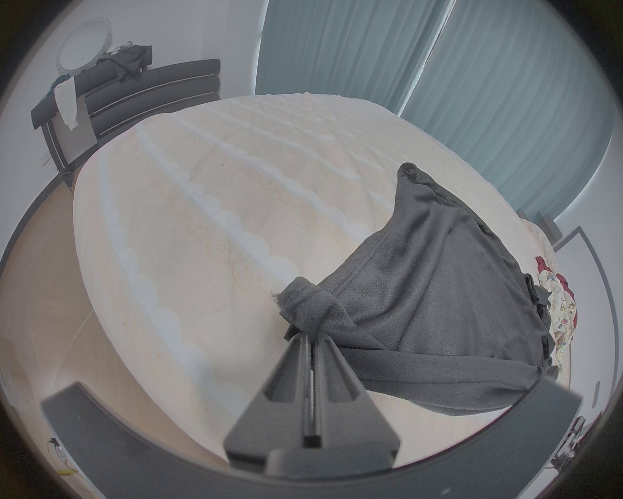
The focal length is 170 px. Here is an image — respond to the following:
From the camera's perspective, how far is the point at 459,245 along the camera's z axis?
17.2 centimetres

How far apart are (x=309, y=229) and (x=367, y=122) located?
1.671 feet

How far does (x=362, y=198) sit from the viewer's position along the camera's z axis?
0.180 meters

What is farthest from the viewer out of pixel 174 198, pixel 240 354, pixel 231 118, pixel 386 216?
pixel 231 118

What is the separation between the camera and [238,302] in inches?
3.68

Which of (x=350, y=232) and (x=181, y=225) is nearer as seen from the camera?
(x=181, y=225)

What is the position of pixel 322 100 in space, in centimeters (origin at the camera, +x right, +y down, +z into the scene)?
(4.2, -54.9, 49.2)

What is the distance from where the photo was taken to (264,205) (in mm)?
141

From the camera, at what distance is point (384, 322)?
0.099 meters

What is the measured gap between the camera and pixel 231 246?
0.368 ft

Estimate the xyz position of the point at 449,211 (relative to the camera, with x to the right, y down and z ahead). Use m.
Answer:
(0.202, -0.055, 0.200)

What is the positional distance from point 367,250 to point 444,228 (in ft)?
0.428

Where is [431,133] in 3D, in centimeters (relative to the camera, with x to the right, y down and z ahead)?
(97.1, -93.4, 100.5)

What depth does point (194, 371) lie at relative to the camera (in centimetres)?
6.6

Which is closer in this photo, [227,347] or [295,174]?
[227,347]

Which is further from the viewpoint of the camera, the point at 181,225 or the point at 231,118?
the point at 231,118

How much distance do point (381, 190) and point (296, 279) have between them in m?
0.170

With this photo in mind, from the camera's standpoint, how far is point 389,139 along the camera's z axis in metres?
0.374

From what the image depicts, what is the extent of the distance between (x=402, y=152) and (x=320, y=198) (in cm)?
33.0

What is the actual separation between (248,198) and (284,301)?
0.096 m

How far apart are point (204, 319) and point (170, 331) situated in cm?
2.3

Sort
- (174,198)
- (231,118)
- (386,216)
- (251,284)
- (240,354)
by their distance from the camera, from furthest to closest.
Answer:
(231,118) → (386,216) → (174,198) → (251,284) → (240,354)

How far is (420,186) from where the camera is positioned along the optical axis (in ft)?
0.691
